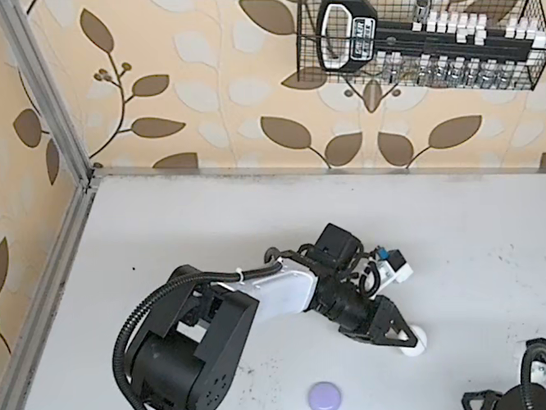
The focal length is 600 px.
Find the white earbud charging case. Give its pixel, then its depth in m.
(420, 348), 0.929 m
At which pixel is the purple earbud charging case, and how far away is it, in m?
(321, 397), 0.917 m
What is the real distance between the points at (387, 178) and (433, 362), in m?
0.419
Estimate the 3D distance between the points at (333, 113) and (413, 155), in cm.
19.8
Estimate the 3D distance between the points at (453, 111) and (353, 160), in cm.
22.4
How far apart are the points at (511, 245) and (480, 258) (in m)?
0.067
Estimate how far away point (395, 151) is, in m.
1.231
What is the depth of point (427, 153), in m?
1.226
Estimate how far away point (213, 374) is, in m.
0.560
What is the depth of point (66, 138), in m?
1.185
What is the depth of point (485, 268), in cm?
109.6
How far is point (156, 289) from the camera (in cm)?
53.2
